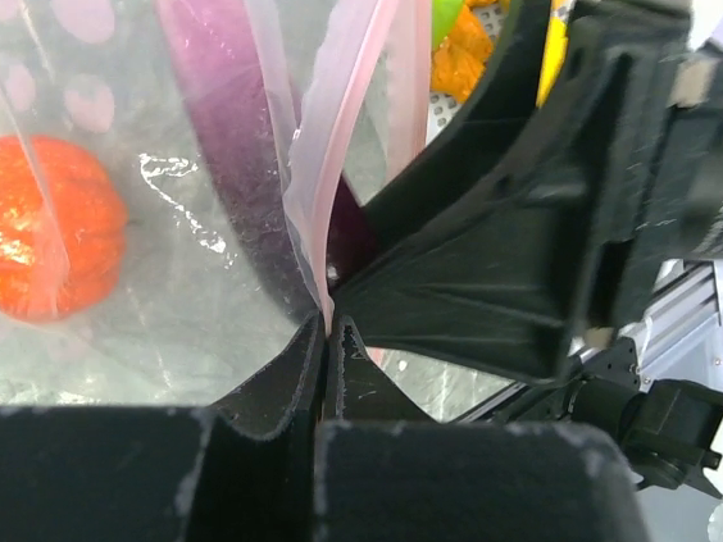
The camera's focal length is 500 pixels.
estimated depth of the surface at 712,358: 67.6 cm.
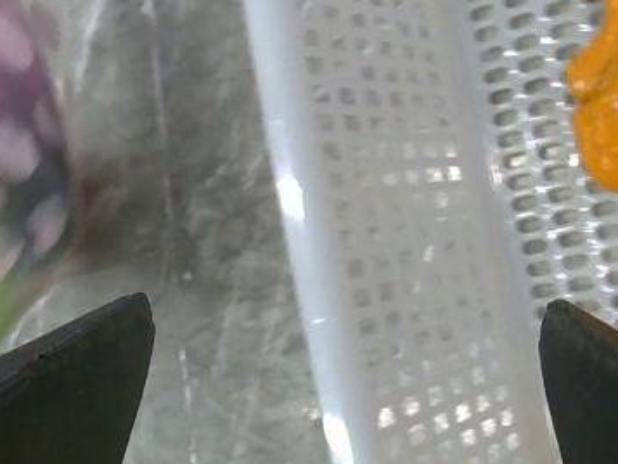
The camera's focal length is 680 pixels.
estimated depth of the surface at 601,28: 24.9 cm.
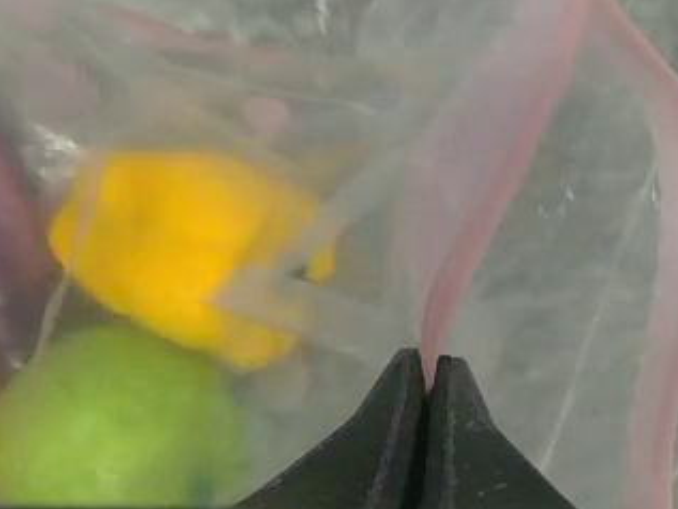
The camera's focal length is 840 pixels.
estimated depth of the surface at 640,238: 41.0 cm.
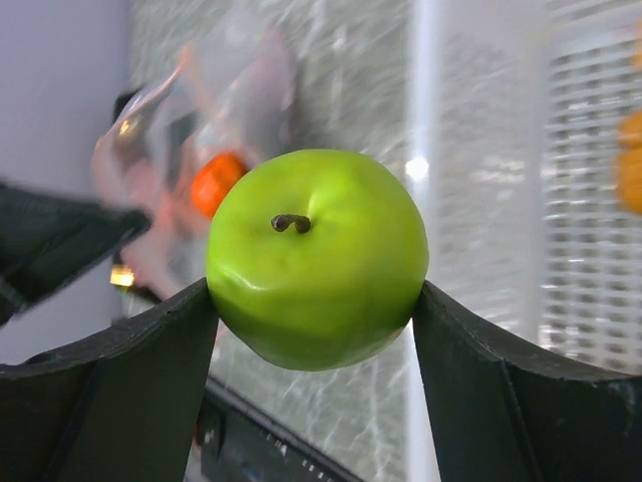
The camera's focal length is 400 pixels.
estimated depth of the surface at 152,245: 63.0 cm.
